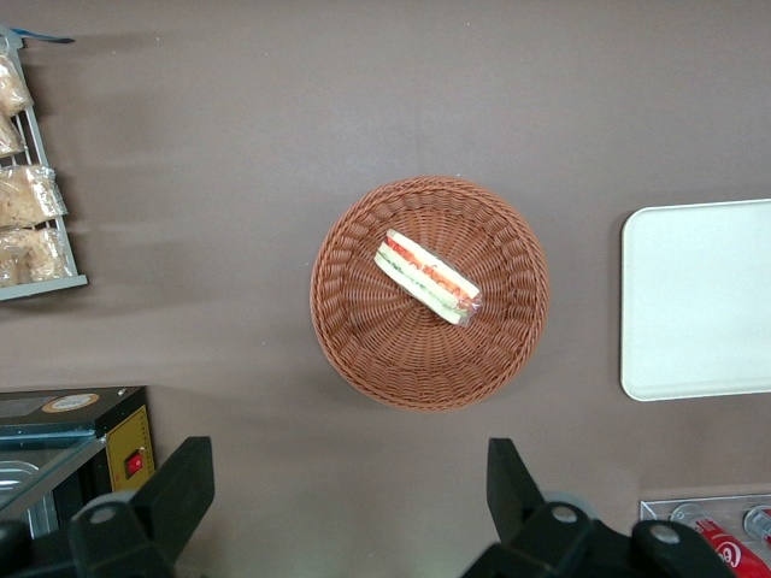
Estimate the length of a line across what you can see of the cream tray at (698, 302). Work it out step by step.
Physical span ≈ 26.6 cm
Opposite edges: (695, 205), (695, 397)
Span in pixels = 397 - 205 = 192 px
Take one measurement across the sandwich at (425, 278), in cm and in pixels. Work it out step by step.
Physical span ≈ 5.0 cm
Opposite edges: (413, 295), (440, 259)
Span in pixels = √((440 - 413)² + (295 - 259)²) = 45 px
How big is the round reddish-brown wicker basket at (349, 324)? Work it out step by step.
Physical span ≈ 29.1 cm
Opposite edges: (310, 293), (548, 293)
Span in pixels = 548 - 310 = 238 px
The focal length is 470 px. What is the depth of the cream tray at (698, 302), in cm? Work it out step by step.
Depth = focal length · physical span / span in pixels = 470 · 26.6 / 192 = 65.1 cm
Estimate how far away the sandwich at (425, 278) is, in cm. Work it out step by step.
Depth = focal length · physical span / span in pixels = 470 · 5.0 / 45 = 52.2 cm
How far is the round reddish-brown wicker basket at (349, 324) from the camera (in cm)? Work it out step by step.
Depth = focal length · physical span / span in pixels = 470 · 29.1 / 238 = 57.5 cm
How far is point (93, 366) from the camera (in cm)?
64.0
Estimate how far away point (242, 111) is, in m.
0.589
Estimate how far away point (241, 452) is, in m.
0.661
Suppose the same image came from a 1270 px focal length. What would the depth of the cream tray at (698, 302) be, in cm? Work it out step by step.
Depth = focal length · physical span / span in pixels = 1270 · 26.6 / 192 = 175.9 cm
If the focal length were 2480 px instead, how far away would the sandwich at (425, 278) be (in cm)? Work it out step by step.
Depth = focal length · physical span / span in pixels = 2480 · 5.0 / 45 = 275.6 cm
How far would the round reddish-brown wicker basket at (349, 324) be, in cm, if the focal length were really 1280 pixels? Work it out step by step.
Depth = focal length · physical span / span in pixels = 1280 · 29.1 / 238 = 156.5 cm
